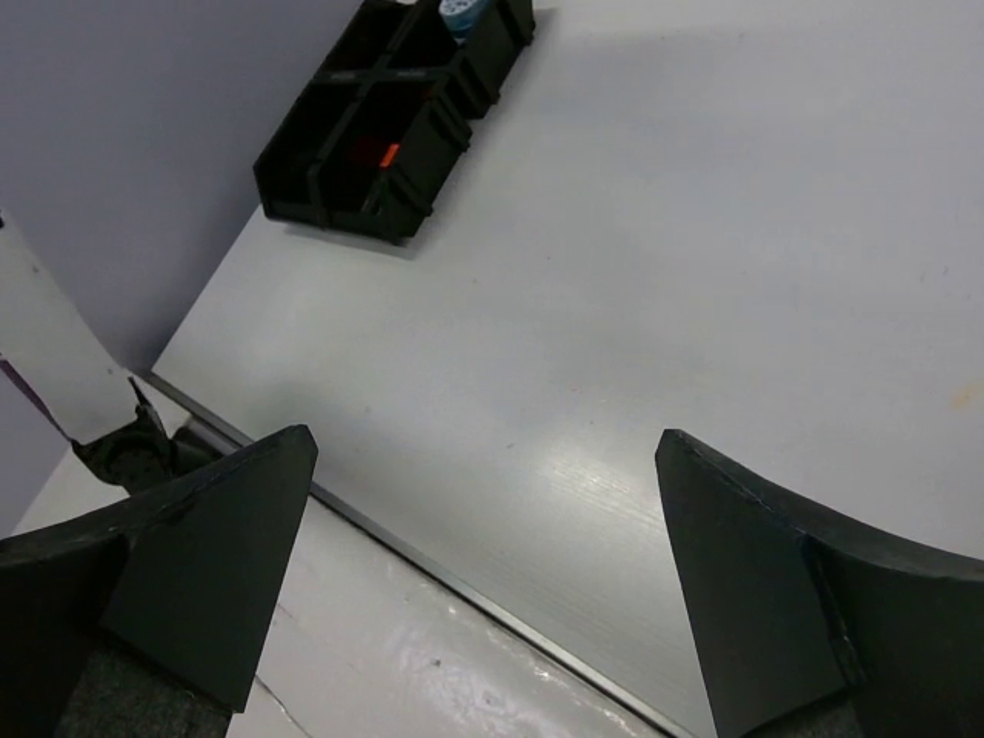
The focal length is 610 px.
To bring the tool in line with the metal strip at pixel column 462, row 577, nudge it left.
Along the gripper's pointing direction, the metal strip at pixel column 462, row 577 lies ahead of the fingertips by 3.6 in.
